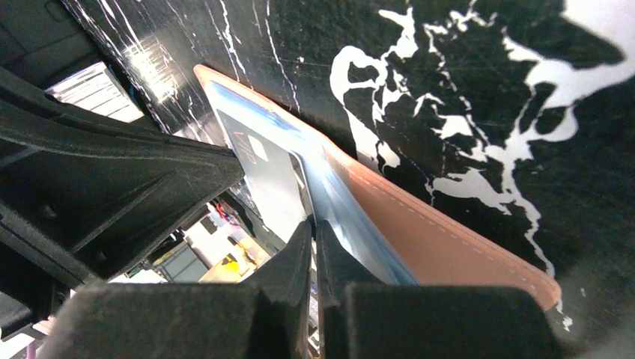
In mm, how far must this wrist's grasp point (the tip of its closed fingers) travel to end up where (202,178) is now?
59

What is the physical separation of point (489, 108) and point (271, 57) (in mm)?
68

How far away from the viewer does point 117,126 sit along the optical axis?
0.137 meters

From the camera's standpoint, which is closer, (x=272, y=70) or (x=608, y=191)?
(x=608, y=191)

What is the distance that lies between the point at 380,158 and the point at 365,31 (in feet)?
0.123

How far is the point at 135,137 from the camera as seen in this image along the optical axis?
138 millimetres

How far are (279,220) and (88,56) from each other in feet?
1.080

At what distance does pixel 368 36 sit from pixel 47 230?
0.418 feet

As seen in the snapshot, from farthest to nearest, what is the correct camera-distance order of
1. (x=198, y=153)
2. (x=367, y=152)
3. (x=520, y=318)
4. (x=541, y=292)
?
(x=198, y=153) > (x=367, y=152) > (x=541, y=292) > (x=520, y=318)

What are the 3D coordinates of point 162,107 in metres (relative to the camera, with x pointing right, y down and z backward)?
(-0.149, -0.072, -0.309)

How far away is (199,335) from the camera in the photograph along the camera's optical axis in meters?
0.030

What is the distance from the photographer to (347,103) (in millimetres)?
89

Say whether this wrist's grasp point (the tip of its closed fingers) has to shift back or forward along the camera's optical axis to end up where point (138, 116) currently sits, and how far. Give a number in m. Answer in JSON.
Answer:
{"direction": "forward", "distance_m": 0.223}

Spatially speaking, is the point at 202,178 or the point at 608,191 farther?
the point at 202,178

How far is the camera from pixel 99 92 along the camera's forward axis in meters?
0.344

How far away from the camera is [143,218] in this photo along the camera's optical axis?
0.148m

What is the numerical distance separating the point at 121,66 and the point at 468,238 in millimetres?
369

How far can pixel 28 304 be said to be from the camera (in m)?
0.113

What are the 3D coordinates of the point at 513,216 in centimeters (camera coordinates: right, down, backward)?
(4.3, 0.7, -7.1)

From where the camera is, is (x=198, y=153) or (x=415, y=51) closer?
(x=415, y=51)

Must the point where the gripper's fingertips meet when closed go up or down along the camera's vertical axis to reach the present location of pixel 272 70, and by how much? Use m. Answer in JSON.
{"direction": "up", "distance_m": 0.056}

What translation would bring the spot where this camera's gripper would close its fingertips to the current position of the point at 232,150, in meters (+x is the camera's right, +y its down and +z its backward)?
(-0.043, -0.036, -0.020)

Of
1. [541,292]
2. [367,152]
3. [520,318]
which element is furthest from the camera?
[367,152]

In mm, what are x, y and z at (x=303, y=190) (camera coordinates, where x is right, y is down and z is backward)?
(-6, 3, -128)

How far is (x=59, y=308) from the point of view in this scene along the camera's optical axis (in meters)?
0.121

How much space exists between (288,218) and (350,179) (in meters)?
0.068

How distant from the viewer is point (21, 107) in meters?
0.115
